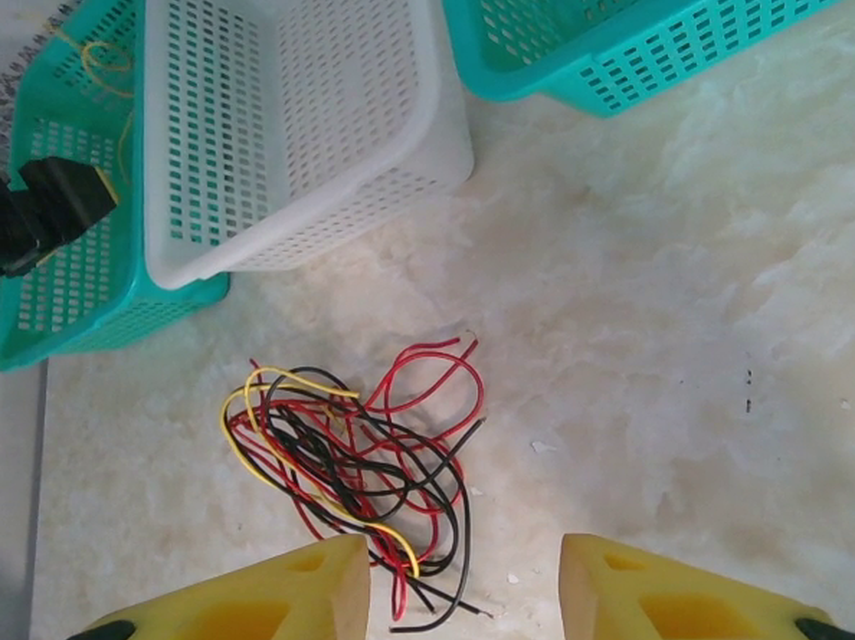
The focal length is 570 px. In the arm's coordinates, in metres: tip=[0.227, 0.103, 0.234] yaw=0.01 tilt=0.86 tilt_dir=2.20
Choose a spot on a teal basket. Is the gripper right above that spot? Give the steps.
Teal basket: pixel (596, 53)
Going straight down, the gripper lands at: (718, 499)
Gap right in the image ≈ -0.011 m
Gap up in the image ≈ 0.182 m
Image right, in the arm's axes = (cos(yaw), sin(yaw)) = (cos(0.01), sin(0.01)) = (1.000, 0.010)
Image up, in the arm's axes = (-sin(yaw), cos(yaw)) = (-0.010, 1.000)
Move = gap right × image right + gap up × image up = -0.011 × (1.000, 0.010) + 0.182 × (-0.010, 1.000) = (-0.013, 0.182) m
Target = tip + move = (0.227, 0.103) + (-0.013, 0.182) = (0.214, 0.285) m
Distance to move = √((-0.013)² + 0.182²) = 0.182 m
Lined up (within 0.02 m)? 0.182 ≥ 0.02, so no
